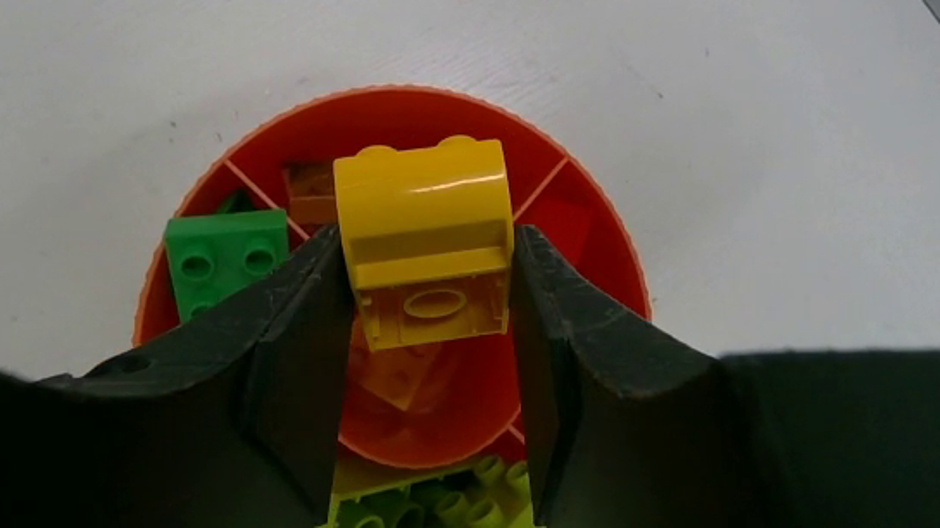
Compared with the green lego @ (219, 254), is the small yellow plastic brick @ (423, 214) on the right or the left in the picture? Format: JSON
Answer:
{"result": "right"}
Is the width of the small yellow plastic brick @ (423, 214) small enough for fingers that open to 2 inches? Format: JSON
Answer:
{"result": true}
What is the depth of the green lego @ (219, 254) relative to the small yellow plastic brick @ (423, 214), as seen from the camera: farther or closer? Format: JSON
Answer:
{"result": "farther"}
